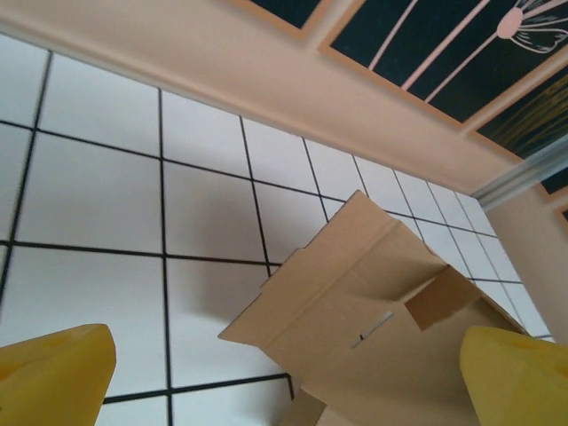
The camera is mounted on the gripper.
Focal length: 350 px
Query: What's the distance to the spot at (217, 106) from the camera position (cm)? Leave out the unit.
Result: 42.1
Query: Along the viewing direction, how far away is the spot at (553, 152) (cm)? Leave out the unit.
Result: 70.3
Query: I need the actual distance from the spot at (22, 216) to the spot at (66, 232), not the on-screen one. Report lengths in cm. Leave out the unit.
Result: 2.8
